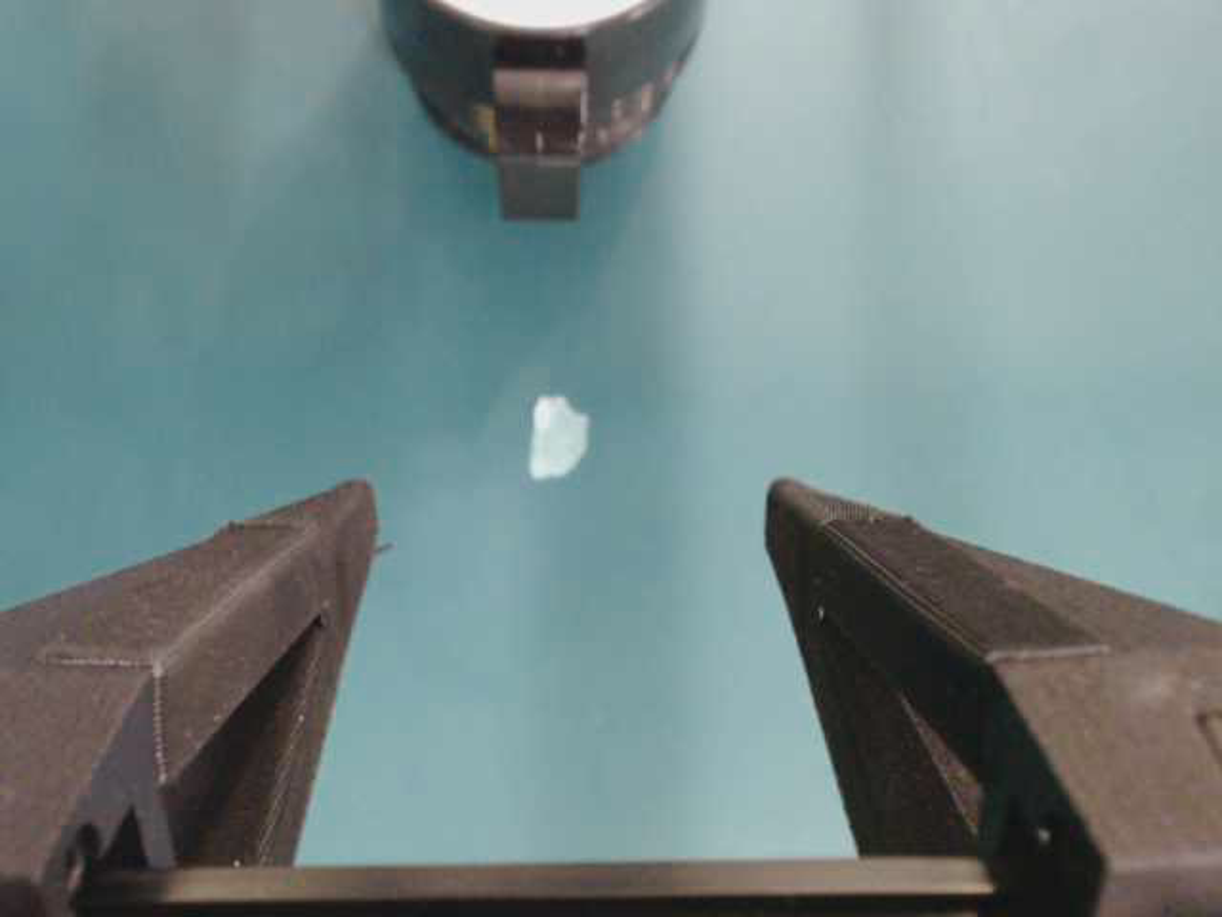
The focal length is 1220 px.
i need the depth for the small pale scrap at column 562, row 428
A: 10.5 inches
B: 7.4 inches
A: 10.5 inches
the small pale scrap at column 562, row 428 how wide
0.5 inches
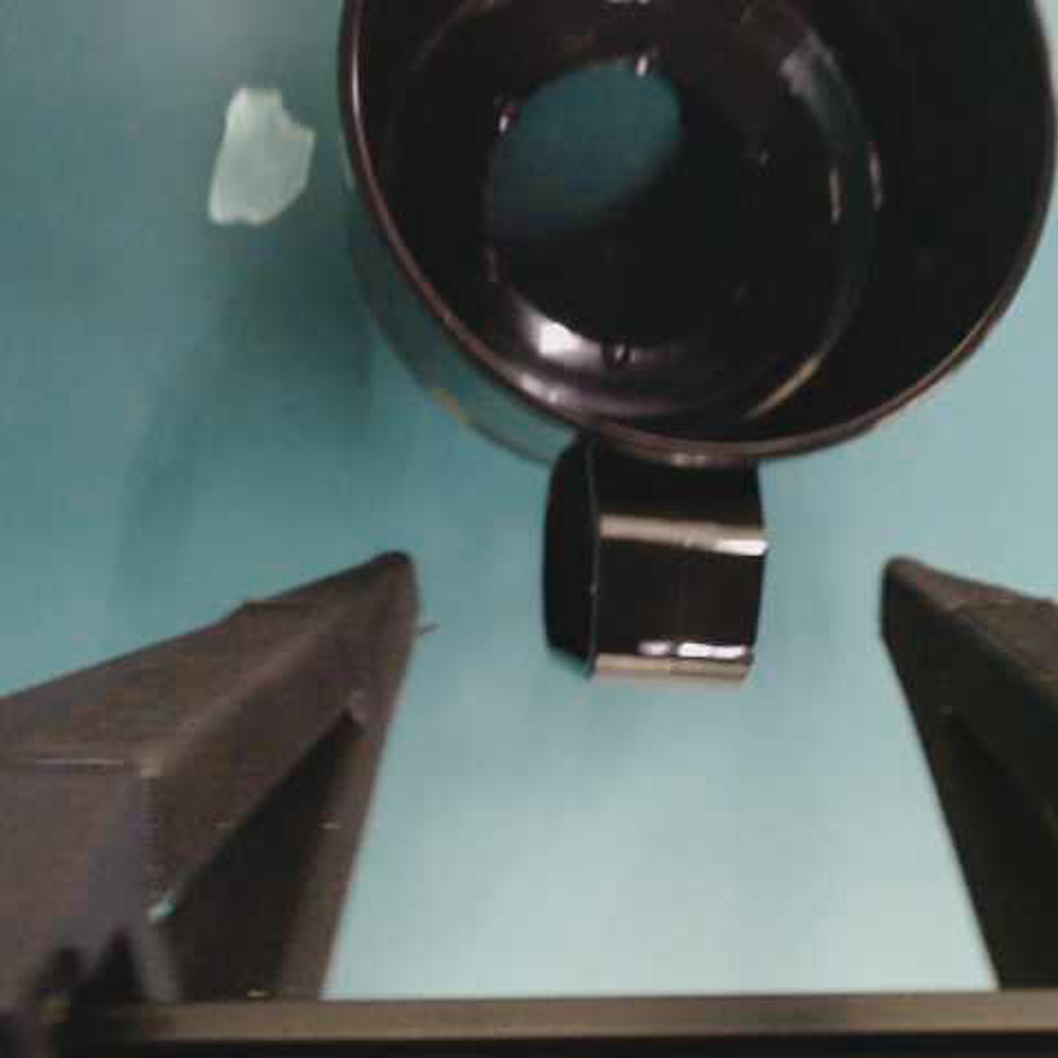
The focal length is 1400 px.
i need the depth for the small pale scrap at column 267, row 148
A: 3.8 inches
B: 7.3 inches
B: 7.3 inches
